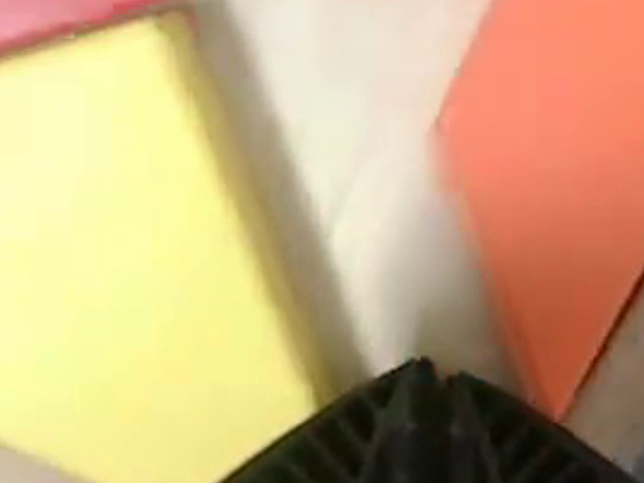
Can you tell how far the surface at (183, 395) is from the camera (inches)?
About 4.8 in from the camera.

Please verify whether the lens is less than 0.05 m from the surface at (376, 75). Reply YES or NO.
NO

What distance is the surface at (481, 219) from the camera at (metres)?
Close to 0.111 m.

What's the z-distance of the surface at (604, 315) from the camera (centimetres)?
Approximately 11.1 cm.

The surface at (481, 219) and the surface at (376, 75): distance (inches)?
0.7 in

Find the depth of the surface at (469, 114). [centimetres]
It's 10.8 cm away.

